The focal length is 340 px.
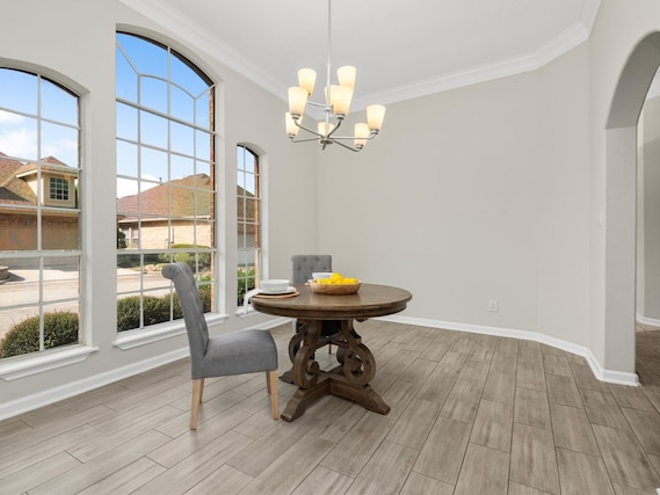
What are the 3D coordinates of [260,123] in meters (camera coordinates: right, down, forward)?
(-0.86, -1.53, 4.10)

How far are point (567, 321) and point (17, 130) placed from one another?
4928 millimetres

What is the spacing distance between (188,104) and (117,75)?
2.26ft

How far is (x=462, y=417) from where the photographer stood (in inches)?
83.8

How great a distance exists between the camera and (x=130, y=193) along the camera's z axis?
114 inches

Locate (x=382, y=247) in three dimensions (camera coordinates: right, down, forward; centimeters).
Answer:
(72, 0, 469)

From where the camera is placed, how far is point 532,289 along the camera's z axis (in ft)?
12.5

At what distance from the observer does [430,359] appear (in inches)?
125

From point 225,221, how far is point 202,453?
2370 mm

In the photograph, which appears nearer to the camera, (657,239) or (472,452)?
(472,452)

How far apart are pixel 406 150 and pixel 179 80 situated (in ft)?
9.22

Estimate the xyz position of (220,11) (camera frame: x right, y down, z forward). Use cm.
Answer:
(-98, -211, 298)

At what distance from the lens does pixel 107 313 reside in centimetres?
259

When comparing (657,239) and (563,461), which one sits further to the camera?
(657,239)

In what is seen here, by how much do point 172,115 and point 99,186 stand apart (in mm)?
1078

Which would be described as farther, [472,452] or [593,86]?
[593,86]

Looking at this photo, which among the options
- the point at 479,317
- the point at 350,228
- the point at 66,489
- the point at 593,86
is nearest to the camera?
the point at 66,489

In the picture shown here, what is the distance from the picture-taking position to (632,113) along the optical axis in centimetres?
254

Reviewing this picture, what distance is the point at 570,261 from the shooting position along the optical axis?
3452 millimetres

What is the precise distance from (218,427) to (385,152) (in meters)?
3.84

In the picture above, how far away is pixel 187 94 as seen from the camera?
3354mm

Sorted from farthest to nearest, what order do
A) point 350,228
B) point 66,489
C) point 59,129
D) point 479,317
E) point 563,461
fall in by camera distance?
point 350,228 > point 479,317 > point 59,129 > point 563,461 > point 66,489

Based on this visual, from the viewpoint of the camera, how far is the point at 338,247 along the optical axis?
5020 mm
